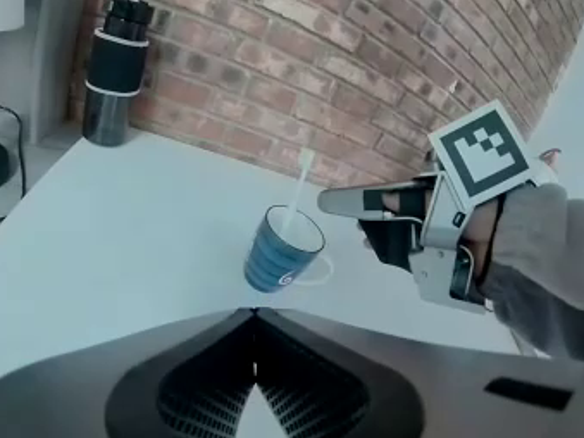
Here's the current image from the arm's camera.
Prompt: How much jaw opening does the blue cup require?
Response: 6.3 cm

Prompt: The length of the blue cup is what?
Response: 11.1 cm

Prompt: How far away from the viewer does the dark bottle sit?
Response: 35.0 cm

